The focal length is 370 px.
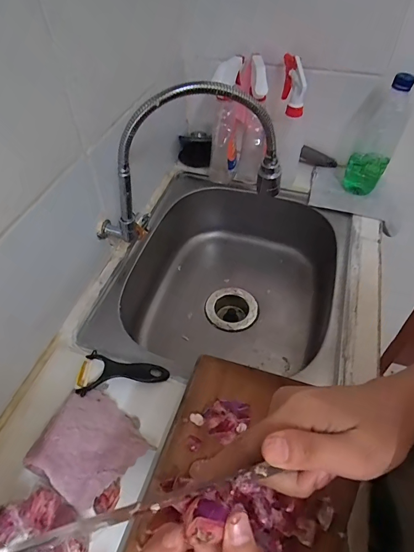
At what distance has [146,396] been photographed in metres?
0.494

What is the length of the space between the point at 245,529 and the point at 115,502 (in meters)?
0.283

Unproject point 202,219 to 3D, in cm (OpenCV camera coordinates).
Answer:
(-1.0, -13.0, 84.5)

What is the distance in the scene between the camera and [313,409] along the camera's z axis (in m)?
0.214

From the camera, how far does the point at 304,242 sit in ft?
2.608

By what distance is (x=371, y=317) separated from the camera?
0.829 metres

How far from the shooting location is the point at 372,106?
69.2 centimetres

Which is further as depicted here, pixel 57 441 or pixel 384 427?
pixel 57 441

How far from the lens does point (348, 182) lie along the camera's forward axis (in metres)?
0.776

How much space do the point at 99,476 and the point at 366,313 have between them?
649 mm

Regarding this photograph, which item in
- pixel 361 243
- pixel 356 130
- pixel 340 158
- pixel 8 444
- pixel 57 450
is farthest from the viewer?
pixel 340 158

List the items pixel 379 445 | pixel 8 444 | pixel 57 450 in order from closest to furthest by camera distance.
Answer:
pixel 379 445, pixel 57 450, pixel 8 444

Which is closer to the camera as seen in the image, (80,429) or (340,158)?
(80,429)

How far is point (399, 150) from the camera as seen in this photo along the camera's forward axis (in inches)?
29.43

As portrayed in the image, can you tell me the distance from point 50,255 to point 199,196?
33.5cm

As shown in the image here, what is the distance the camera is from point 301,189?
2.584ft

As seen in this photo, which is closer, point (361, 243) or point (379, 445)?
point (379, 445)

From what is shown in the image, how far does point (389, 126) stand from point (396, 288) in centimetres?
48.3

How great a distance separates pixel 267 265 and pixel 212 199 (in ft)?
0.655

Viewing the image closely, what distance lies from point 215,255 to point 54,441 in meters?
0.556

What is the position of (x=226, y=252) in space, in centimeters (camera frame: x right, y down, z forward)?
(4.5, -5.6, 87.3)

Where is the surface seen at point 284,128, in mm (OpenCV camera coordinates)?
(166, -316, 788)

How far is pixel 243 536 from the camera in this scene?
181 mm
